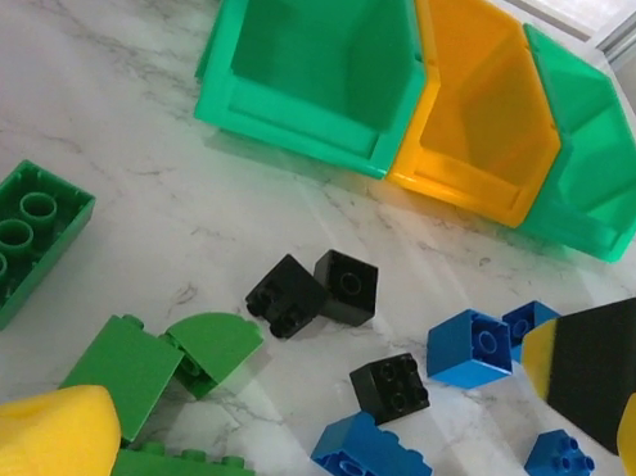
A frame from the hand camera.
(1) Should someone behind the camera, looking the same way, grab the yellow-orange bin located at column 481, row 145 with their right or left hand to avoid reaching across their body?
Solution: right
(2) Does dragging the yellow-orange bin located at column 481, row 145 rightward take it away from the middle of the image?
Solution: yes
